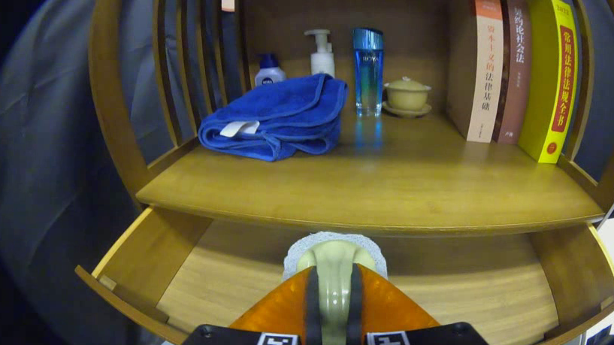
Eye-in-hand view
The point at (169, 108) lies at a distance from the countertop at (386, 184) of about 327 mm.
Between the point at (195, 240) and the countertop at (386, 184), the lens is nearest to the countertop at (386, 184).
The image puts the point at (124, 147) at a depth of 250 mm.
